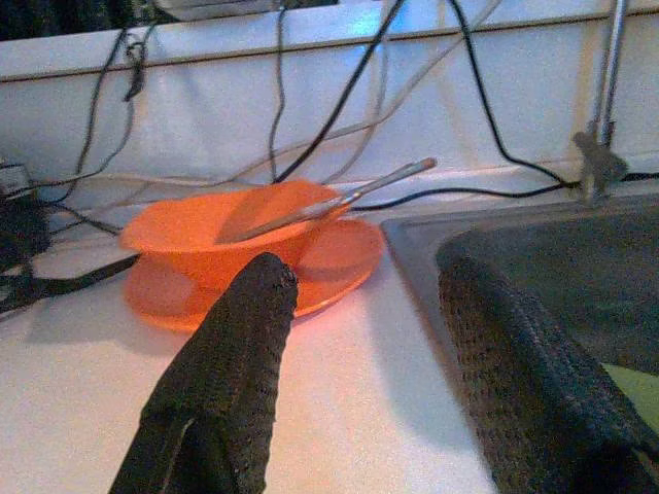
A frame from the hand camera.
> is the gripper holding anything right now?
no, it looks empty
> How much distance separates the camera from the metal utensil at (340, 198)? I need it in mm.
339 mm
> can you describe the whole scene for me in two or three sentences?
two dark, textured gripper fingers reach over a white counter next to a grey sink. an orange bowl sits on an orange plate, with a long thin utensil resting in the bowl. several black and white cables hang down the pale wall and run along the back of the counter.
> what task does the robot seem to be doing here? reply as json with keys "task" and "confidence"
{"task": "reaching toward the dishes and utensil beside the sink, maybe to pick something up or move it", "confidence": "low"}
